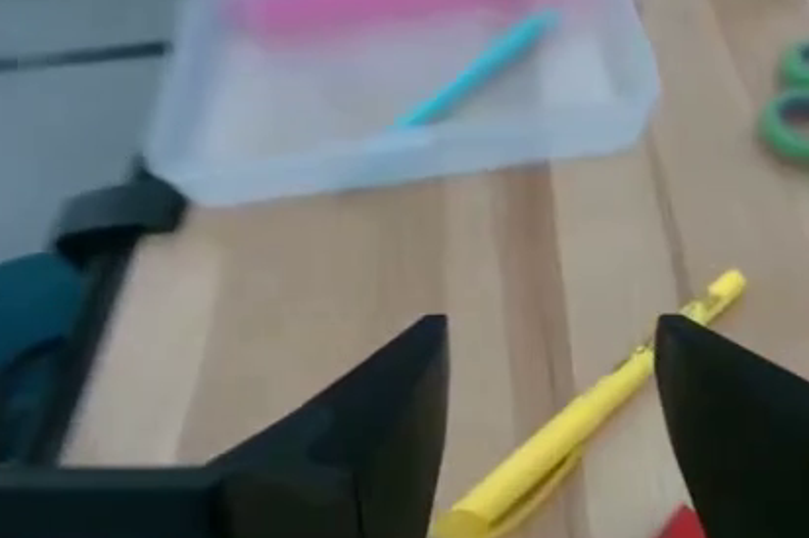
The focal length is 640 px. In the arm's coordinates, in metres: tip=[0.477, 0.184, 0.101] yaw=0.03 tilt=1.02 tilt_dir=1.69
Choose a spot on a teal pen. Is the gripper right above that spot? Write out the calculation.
Teal pen: at (508, 49)
Where the gripper would land: (575, 506)
Gap right in the image ≈ -0.015 m
Gap up in the image ≈ 0.218 m
Image right, in the arm's axes = (cos(yaw), sin(yaw)) = (cos(0.03), sin(0.03)) = (1.000, 0.030)
Image up, in the arm's axes = (-sin(yaw), cos(yaw)) = (-0.030, 1.000)
Move = gap right × image right + gap up × image up = -0.015 × (1.000, 0.030) + 0.218 × (-0.030, 1.000) = (-0.022, 0.218) m
Goal = tip + move = (0.477, 0.184) + (-0.022, 0.218) = (0.455, 0.402) m
Distance to move = √((-0.022)² + 0.218²) = 0.219 m
Lined up (within 0.02 m)? 0.219 ≥ 0.02, so no
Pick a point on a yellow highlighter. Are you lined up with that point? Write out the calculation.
Yellow highlighter: at (498, 503)
Where the gripper would land: (575, 506)
Gap right in the image ≈ -0.023 m
Gap up in the image ≈ -0.001 m
Image right, in the arm's axes = (cos(yaw), sin(yaw)) = (cos(0.03), sin(0.03)) = (1.000, 0.030)
Image up, in the arm's axes = (-sin(yaw), cos(yaw)) = (-0.030, 1.000)
Move = gap right × image right + gap up × image up = -0.023 × (1.000, 0.030) + (-0.001) × (-0.030, 1.000) = (-0.023, -0.002) m
Goal = tip + move = (0.477, 0.184) + (-0.023, -0.002) = (0.454, 0.182) m
Distance to move = √((-0.023)² + (-0.002)²) = 0.023 m
Lined up (within 0.02 m)? 0.023 ≥ 0.02, so no
